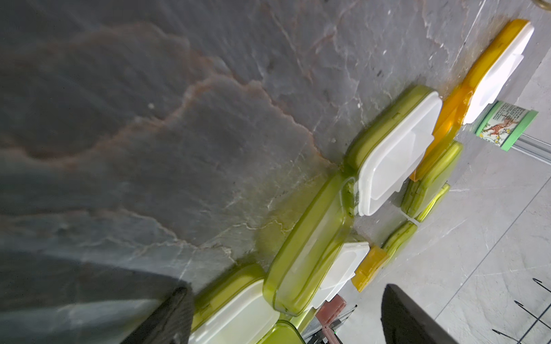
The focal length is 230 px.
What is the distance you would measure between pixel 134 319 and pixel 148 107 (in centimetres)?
7.6

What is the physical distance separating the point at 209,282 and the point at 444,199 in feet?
2.92

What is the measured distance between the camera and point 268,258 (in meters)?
0.13

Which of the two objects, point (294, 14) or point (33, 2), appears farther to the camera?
point (294, 14)

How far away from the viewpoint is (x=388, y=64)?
10.0cm

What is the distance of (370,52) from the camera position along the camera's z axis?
88 mm

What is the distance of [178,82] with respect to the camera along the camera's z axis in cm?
5.2

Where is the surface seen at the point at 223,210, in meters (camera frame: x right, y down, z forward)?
(-0.019, 0.013, 0.084)

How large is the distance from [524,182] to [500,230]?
160mm

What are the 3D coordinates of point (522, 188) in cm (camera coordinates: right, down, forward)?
(76.2, 4.8, 66.7)

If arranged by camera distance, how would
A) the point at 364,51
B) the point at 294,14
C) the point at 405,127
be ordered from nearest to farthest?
1. the point at 294,14
2. the point at 364,51
3. the point at 405,127

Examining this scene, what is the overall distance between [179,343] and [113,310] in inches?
1.01

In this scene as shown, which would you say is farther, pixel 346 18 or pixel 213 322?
pixel 213 322

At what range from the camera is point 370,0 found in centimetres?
7.4

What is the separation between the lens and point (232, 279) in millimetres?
110

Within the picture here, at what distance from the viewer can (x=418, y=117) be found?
11.6cm

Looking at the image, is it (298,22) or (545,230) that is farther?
(545,230)

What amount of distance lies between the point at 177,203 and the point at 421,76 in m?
0.14

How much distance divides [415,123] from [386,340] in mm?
94

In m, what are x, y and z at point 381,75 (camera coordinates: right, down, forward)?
(0.048, -0.041, 0.101)

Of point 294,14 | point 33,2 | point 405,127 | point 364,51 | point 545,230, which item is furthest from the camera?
point 545,230

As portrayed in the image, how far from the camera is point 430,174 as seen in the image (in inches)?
9.26

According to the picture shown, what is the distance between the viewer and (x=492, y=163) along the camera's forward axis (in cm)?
71.5
